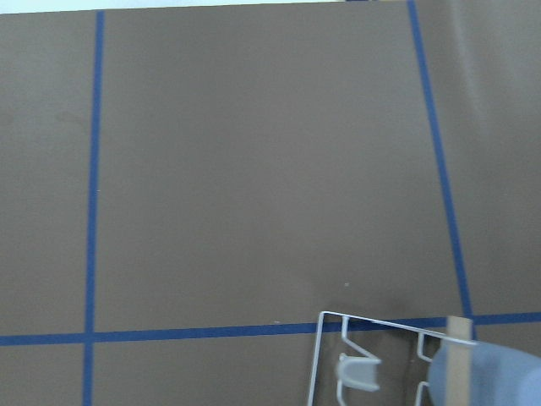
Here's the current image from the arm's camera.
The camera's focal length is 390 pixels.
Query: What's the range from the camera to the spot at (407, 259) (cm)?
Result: 43.4 centimeters
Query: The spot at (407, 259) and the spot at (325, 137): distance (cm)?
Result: 16.8 centimeters
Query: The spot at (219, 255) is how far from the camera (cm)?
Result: 43.6 centimeters
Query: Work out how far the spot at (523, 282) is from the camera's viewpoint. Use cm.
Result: 42.8 centimeters
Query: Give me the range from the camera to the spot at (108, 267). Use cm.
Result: 43.3 centimeters
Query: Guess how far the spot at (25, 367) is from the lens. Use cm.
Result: 41.1 centimeters
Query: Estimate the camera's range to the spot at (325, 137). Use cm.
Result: 46.7 centimeters
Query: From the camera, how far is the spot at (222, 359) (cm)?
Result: 41.2 centimeters
